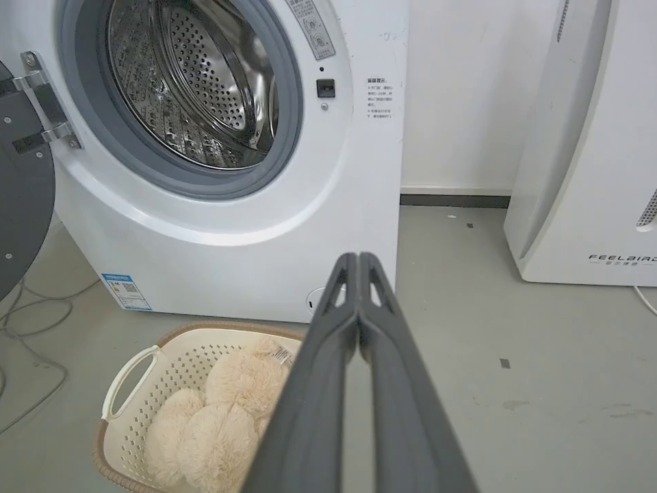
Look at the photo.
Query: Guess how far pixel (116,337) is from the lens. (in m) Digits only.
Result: 0.768
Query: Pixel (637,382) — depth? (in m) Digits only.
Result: 0.553
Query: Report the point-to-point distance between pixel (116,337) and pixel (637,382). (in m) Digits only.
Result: 1.041
